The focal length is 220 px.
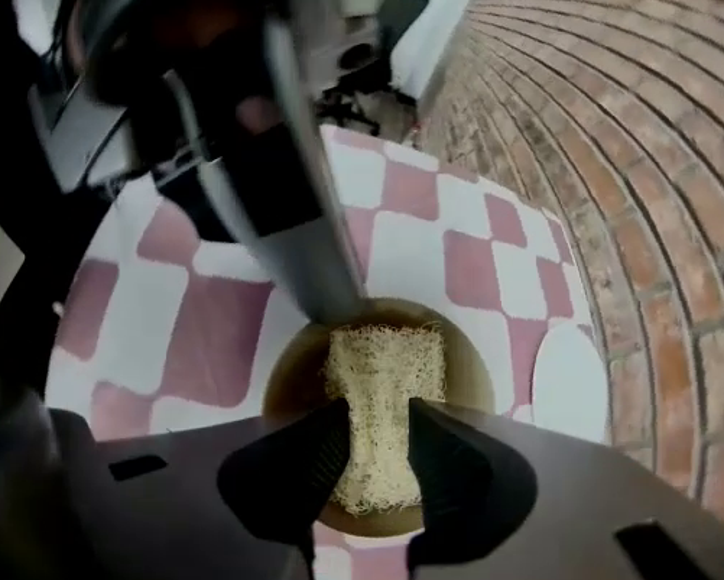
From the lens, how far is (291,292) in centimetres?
7.7

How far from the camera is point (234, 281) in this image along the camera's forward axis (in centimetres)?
15.6

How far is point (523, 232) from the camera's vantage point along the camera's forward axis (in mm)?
248

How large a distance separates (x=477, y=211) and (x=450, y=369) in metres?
0.210

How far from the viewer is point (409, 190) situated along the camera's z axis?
0.228 m

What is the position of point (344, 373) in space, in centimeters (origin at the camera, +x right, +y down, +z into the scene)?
(-0.9, 4.5, 11.2)

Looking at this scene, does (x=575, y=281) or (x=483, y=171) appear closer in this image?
(x=575, y=281)

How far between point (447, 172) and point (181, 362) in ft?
1.121

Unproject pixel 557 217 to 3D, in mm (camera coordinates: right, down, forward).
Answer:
(346, -132, 296)

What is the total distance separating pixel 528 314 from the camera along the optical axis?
19.6 centimetres

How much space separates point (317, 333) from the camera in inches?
4.65

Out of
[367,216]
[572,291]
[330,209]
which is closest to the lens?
[330,209]

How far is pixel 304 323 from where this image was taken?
0.507ft

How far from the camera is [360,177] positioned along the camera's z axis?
0.221 metres

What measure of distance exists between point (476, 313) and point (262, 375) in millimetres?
182

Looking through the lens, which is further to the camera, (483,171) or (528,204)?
(483,171)

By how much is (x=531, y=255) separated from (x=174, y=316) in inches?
14.79

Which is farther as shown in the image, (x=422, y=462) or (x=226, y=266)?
(x=226, y=266)

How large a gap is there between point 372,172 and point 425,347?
0.650ft

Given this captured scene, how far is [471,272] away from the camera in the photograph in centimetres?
20.1

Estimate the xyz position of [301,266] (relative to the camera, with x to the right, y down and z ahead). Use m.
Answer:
(-0.020, -0.007, 0.070)

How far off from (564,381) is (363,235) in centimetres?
26.2

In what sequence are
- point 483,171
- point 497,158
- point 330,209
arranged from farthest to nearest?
point 483,171 → point 497,158 → point 330,209
